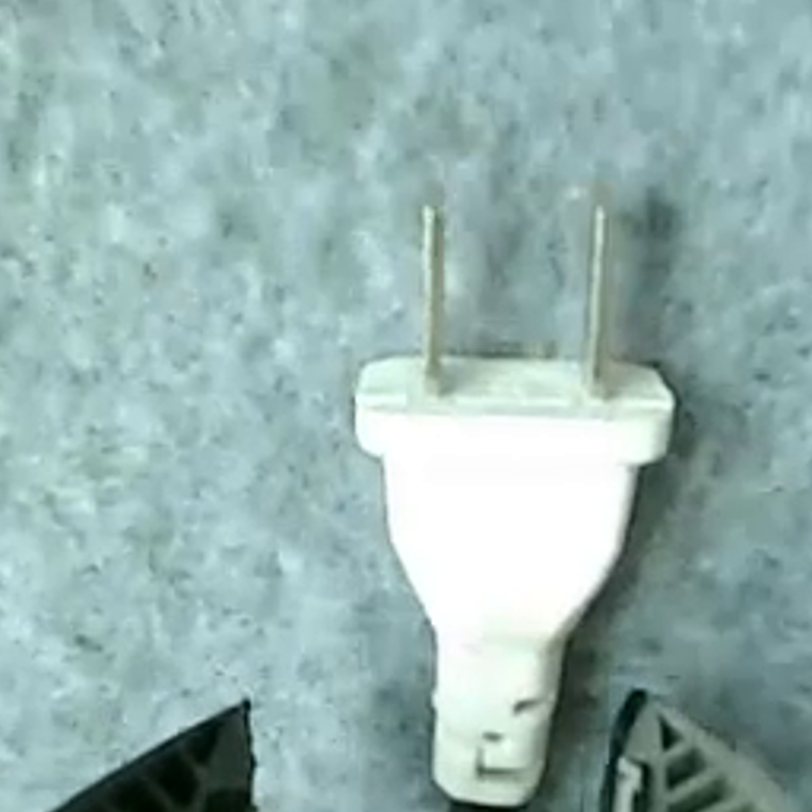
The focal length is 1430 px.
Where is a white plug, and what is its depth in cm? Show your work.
Position in the image: (509, 458)
Edges: (361, 438), (622, 537)
Size in pixels = √((622 − 361)² + (537 − 438)²) = 279 px
Physical size ≈ 2.4 cm
Depth = focal length × physical size / size in pixels = 1430 × 2.4 / 279 = 12.3 cm
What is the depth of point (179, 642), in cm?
14.4
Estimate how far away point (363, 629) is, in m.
0.14
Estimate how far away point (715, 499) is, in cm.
12.8
